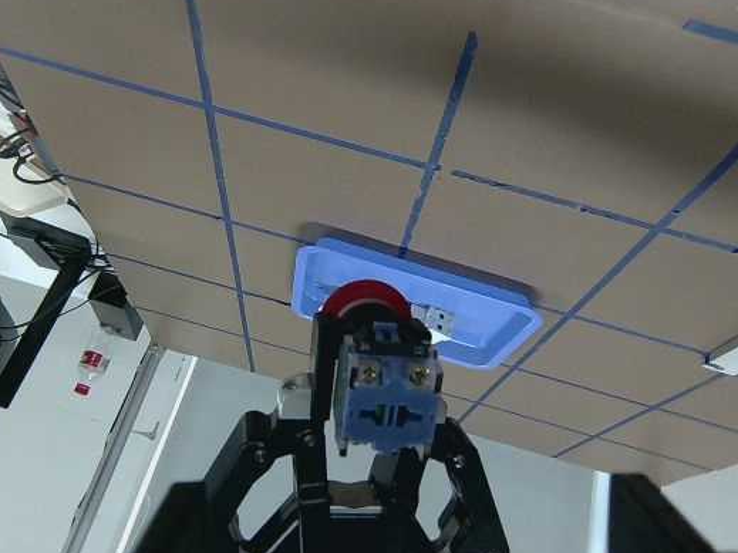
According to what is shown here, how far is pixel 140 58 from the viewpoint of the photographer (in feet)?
2.065

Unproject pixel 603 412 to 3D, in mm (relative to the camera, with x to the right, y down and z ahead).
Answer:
(421, 245, 1198)

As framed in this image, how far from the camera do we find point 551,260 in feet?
2.555

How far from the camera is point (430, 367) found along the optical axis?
0.738ft

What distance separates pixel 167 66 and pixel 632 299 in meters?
0.597

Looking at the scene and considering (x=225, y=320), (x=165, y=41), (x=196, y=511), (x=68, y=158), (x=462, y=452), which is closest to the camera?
(x=196, y=511)

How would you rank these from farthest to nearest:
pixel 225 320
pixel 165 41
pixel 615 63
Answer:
pixel 225 320 > pixel 165 41 > pixel 615 63

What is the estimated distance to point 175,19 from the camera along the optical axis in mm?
570

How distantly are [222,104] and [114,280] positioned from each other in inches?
32.15

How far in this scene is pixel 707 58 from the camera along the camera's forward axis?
18.76 inches

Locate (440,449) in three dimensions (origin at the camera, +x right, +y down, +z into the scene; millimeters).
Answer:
(29, 72, 276)

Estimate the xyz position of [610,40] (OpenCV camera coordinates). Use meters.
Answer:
(0.179, -0.175, 0.482)

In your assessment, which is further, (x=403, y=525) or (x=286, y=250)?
(x=286, y=250)

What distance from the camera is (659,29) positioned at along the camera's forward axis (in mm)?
464

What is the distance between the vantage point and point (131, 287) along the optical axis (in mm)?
1230

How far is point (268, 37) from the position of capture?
0.563 meters

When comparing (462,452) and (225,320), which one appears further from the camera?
(225,320)

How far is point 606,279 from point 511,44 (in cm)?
37.5

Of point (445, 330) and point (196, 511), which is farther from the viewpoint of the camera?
point (445, 330)

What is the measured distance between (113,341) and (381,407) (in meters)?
1.467

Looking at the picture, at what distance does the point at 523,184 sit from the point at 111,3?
1.387ft

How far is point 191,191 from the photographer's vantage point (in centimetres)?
84.0

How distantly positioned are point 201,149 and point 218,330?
2.111 ft
